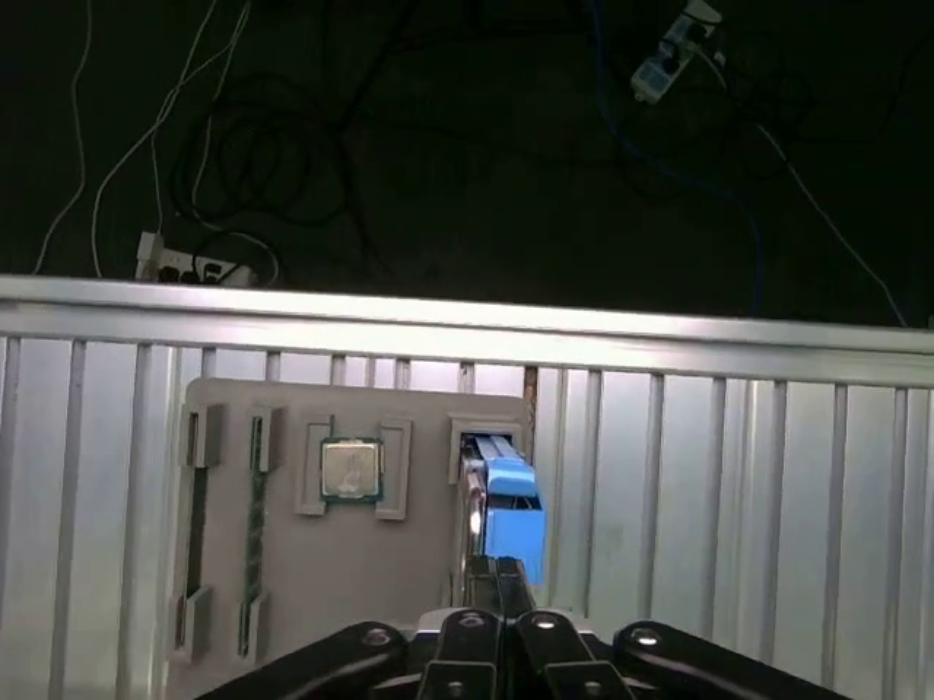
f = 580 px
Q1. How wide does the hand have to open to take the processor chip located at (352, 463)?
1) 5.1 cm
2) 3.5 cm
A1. 2

